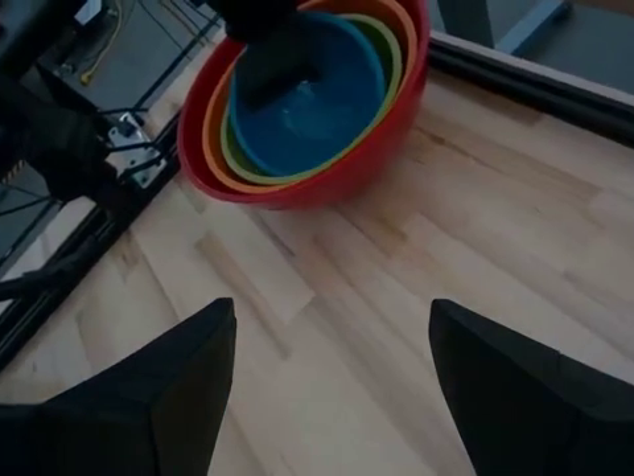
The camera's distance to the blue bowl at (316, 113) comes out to four hundred forty-eight millimetres.
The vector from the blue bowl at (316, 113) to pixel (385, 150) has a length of one hundred twenty-six millimetres.
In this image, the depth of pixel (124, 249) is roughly five hundred ninety-one millimetres.
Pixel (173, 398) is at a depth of sixty-three millimetres.
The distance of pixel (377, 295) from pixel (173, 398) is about three hundred thirty millimetres.
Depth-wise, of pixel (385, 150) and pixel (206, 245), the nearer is pixel (385, 150).
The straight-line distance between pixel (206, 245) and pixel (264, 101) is two hundred eighteen millimetres.
